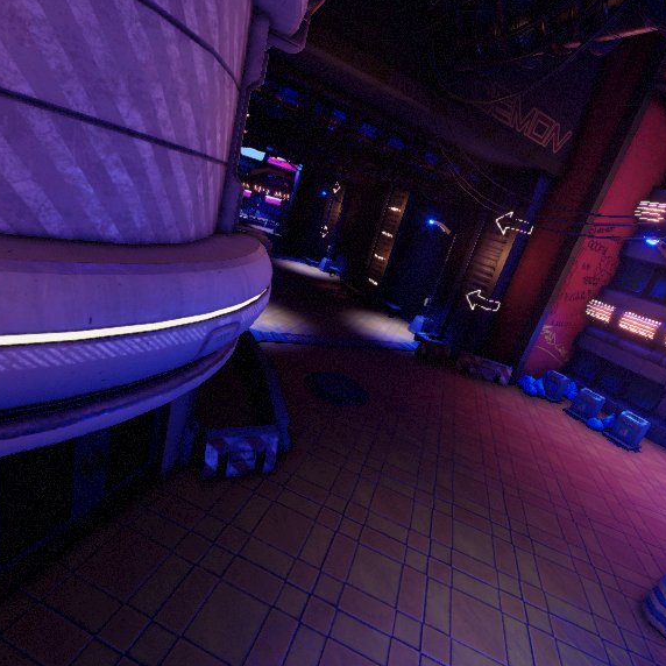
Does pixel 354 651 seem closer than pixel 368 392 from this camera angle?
Yes

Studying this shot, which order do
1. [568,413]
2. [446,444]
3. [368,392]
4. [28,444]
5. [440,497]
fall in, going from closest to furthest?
[28,444], [440,497], [446,444], [368,392], [568,413]

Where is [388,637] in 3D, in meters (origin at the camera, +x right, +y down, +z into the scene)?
(0.83, 4.49, 5.49)

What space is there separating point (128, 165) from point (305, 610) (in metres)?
6.20

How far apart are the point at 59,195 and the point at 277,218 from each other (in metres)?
62.1

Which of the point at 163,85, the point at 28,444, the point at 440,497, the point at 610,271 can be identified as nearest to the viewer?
the point at 28,444

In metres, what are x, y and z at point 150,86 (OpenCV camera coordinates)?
(-1.61, -2.19, 3.35)

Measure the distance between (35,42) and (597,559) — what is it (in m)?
12.0

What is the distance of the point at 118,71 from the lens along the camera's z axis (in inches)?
123

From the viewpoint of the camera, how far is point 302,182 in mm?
40751

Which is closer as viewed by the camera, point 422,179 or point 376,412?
point 376,412

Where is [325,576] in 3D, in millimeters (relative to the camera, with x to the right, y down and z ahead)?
(-113, 3996, 6125)

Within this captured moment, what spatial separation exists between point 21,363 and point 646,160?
2118 cm

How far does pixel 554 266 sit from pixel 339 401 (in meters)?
11.5

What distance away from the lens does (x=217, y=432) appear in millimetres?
7402

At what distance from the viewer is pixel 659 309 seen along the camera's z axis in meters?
15.8

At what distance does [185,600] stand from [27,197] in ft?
17.5

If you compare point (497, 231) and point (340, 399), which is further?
point (497, 231)

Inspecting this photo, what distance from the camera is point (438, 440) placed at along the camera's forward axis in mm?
11015

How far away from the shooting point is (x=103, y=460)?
557 cm

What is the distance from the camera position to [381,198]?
27497mm

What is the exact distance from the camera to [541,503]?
9482mm

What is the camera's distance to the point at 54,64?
2810mm
